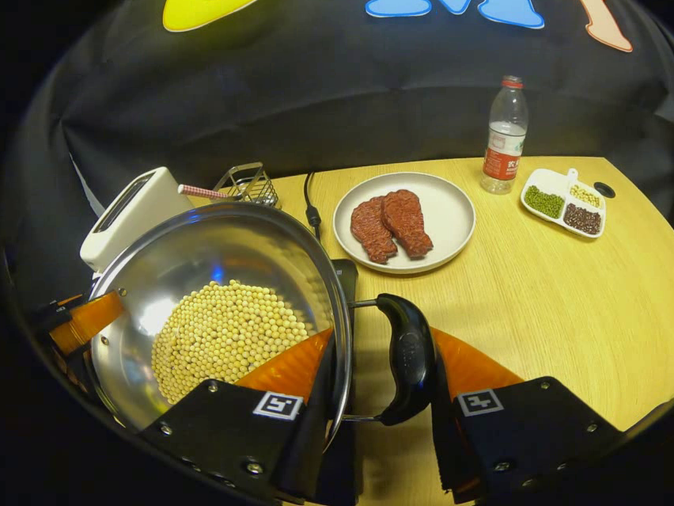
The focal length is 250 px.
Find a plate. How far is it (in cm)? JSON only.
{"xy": [448, 210], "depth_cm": 39.0}
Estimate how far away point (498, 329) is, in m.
0.243
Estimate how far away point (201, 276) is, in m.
0.204
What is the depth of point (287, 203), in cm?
46.2
